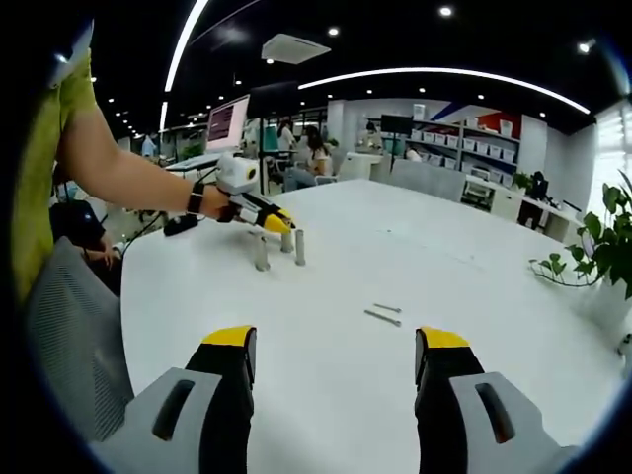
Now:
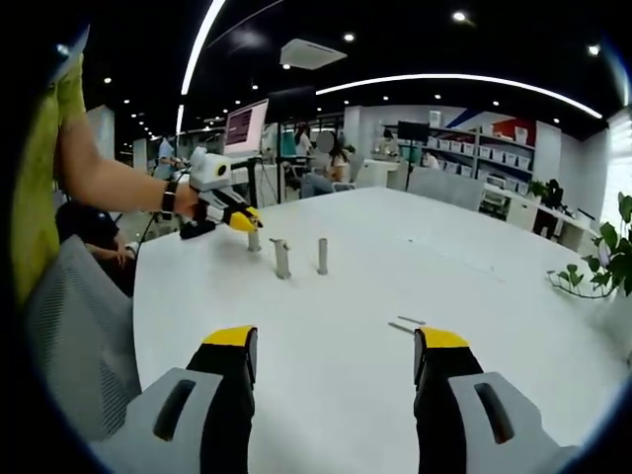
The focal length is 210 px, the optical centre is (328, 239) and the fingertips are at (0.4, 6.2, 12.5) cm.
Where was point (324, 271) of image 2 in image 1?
[302, 261]
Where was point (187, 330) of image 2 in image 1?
[174, 327]
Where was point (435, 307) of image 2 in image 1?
[418, 298]
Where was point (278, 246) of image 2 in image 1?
[257, 238]
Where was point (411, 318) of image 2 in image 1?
[387, 306]
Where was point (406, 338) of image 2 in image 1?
[384, 326]
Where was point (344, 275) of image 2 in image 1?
[323, 265]
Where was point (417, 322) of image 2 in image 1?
[393, 310]
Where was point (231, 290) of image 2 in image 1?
[214, 284]
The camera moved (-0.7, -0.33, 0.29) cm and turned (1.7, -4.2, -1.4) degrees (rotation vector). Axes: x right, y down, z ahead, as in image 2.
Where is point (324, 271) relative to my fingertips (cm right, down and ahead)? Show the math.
Match in image 1: (302, 261)
Lens distortion: small
Corrected for the turn = (302, 261) rotated by (-1.7, 4.2, 1.4) degrees = (317, 267)
Disparity in x = 317 − 324 = -7 px, too small to triangulate
Estimated depth ≈ 35.4 cm
Right of the camera = (x − centre x) × depth / focal length = (324 − 328) × 35.4 / 210 = -0.7 cm
Down from the camera = (y − centre y) × depth / focal length = (271 − 239) × 35.4 / 210 = 5.4 cm
Offset = (right, down, depth) − fingertips = (-0.7, 5.4, 35.4) − (0.4, 6.2, 12.5) = (-1.1, -0.8, 22.9) cm
Is that point where the fingertips would close? no
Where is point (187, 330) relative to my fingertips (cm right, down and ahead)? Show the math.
Match in image 1: (174, 327)
Lens distortion: too large to triangulate
Estimated depth ≈ 21.1 cm
Right of the camera ≈ -18.6 cm
Down from the camera ≈ 12.1 cm
Offset = (right, down, depth) − fingertips = (-18.6, 12.1, 21.1) − (0.4, 6.2, 12.5) = (-19.0, 5.9, 8.6) cm
Is that point where the fingertips would close? no
